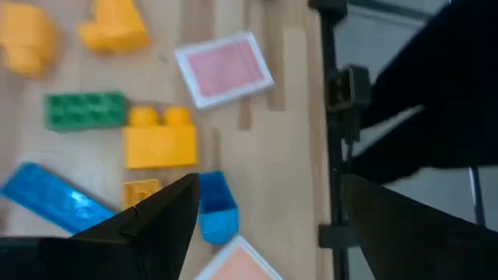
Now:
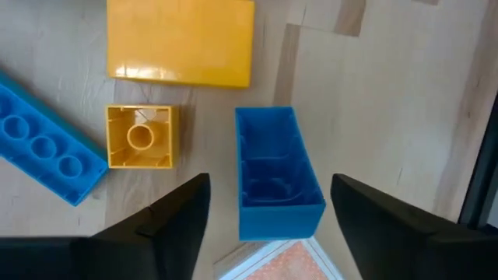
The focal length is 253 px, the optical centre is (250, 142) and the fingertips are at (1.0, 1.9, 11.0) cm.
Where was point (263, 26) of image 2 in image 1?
[201, 131]
